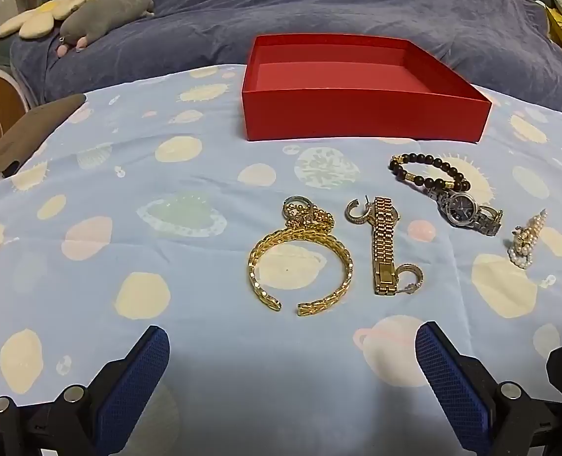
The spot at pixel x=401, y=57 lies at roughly 41 cm from the camera.
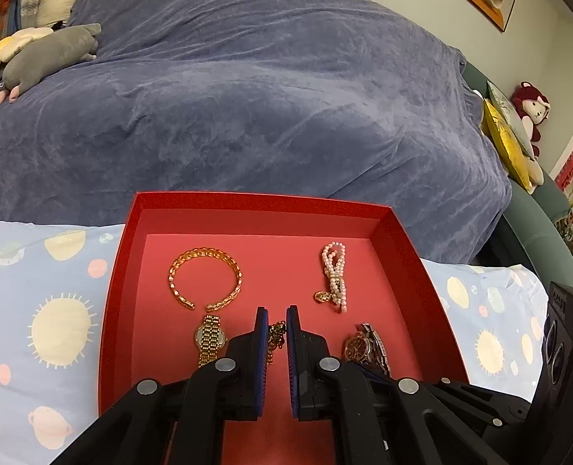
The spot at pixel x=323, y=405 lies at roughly 6 cm from the camera.
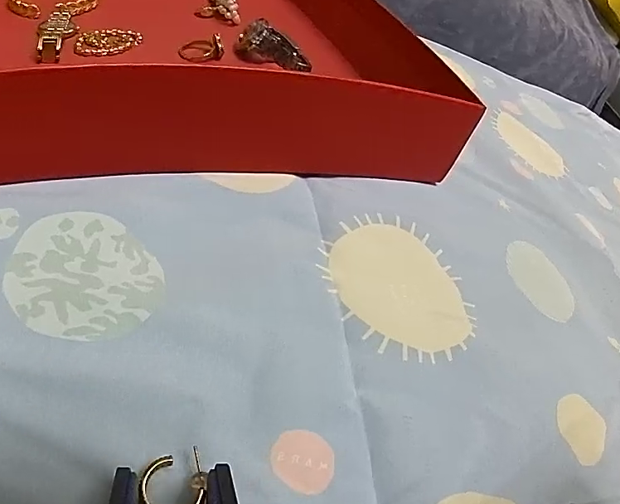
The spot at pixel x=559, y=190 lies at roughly 33 cm from the camera.
